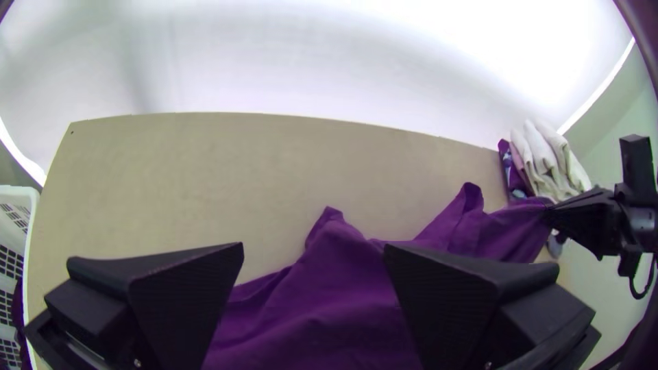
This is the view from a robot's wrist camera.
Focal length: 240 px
### The surface at (441, 116) is how far from the camera? Measure in centimetres. Round it. Spell it out.
Forty-nine centimetres

### The surface at (468, 63) is how far from the camera? Measure in centimetres. Round it. Spell it out.
Thirty-five centimetres

### The surface at (305, 214) is how far from the camera? Measure in centimetres. Round it. Spell it out.
Twenty-seven centimetres

### The surface at (361, 224) is how far from the camera? Measure in centimetres. Round it. Spell it out.
Twenty-eight centimetres

